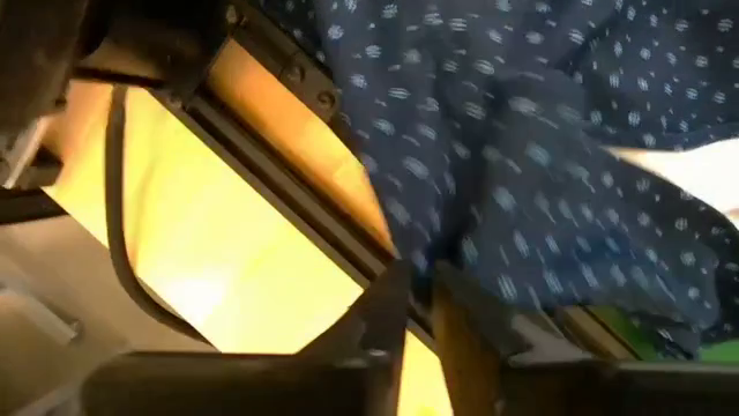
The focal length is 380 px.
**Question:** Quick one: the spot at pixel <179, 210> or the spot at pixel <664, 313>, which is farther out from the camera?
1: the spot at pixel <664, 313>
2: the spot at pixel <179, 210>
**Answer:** 2

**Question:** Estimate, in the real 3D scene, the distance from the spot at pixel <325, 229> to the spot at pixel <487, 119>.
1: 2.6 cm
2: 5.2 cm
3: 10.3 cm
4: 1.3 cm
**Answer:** 3

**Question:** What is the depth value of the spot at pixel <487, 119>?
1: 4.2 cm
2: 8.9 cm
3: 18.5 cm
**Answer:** 3

